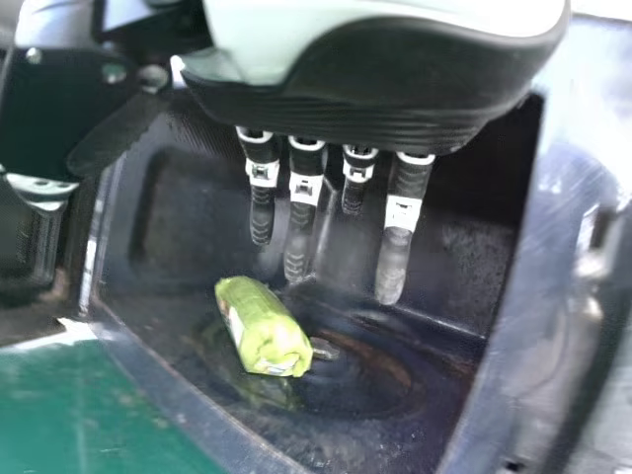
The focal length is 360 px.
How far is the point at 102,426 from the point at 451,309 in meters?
0.390

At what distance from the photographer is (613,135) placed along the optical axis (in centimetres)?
9.5

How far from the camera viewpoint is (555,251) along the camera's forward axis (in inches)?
4.03

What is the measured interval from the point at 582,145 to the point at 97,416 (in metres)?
0.296

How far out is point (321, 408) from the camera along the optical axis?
22.2cm

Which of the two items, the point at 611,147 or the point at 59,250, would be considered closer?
the point at 611,147

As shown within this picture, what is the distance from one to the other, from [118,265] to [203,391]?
14.6 cm

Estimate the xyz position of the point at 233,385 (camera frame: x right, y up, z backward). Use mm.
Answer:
(-64, -114, -218)

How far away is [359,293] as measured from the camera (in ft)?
1.575

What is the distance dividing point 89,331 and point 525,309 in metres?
0.330

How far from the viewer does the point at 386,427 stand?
21.1cm

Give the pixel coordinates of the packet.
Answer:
(262, 329)

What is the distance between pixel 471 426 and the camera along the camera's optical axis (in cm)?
10.9

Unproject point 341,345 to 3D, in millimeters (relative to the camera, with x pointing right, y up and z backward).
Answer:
(11, -139, -366)

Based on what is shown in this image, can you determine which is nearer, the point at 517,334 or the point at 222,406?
the point at 517,334

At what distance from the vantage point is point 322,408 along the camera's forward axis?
22.2cm

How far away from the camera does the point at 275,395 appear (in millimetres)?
222
